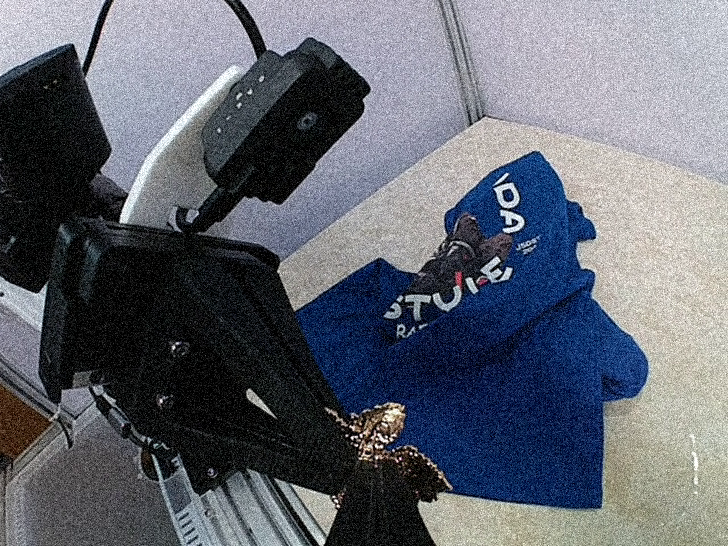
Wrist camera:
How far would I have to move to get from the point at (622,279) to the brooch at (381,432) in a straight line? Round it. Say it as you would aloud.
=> sixteen inches
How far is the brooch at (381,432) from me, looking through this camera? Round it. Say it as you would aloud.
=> four inches
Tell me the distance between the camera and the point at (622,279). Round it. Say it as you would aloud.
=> fifteen inches
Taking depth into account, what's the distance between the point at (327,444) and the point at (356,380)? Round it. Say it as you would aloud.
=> twelve inches
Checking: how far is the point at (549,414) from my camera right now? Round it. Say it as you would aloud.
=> twelve inches
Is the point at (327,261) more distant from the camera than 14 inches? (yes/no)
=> yes
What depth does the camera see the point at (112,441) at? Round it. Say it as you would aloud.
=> eighteen inches
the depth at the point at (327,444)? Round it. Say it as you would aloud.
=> four inches
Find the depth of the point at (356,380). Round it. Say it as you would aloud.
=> fifteen inches
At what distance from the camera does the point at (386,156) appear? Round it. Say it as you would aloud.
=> twenty-nine inches
